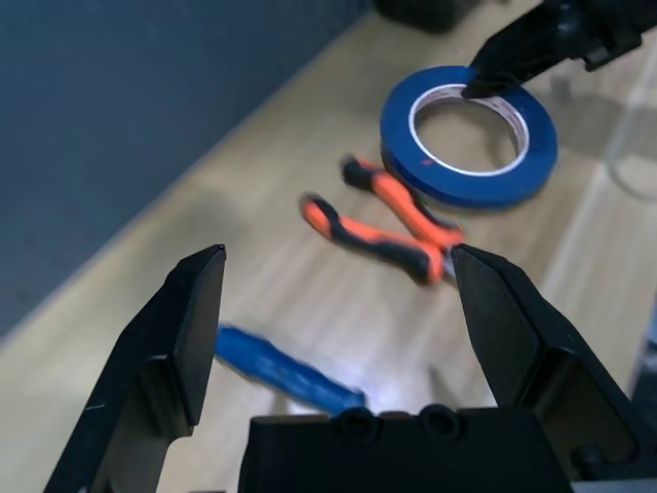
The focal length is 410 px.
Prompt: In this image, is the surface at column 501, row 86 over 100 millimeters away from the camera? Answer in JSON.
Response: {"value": true}

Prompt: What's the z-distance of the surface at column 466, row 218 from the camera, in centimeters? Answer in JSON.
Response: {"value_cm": 27.8}

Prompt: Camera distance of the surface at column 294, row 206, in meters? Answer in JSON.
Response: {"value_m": 0.277}

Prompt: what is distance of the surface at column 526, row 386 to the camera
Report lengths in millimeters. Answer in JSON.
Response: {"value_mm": 88}

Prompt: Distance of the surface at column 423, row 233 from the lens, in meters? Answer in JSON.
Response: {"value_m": 0.255}

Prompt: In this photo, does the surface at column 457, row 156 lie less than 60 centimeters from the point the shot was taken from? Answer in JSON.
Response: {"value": true}

